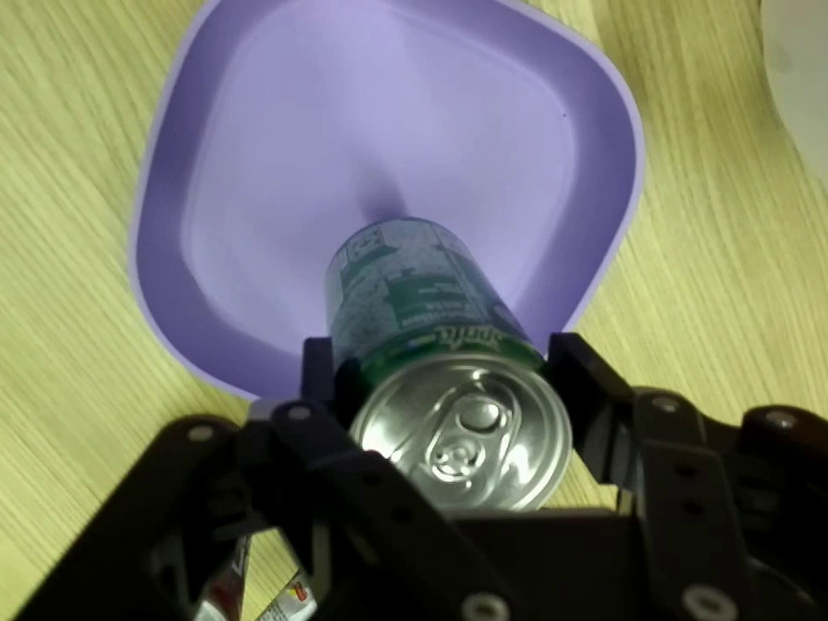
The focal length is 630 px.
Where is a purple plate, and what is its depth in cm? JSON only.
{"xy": [361, 110], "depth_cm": 25.6}
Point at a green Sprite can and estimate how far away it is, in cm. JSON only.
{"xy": [461, 417], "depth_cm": 14.6}
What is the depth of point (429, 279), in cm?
17.4
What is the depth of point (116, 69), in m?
0.250
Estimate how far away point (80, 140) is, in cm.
26.2
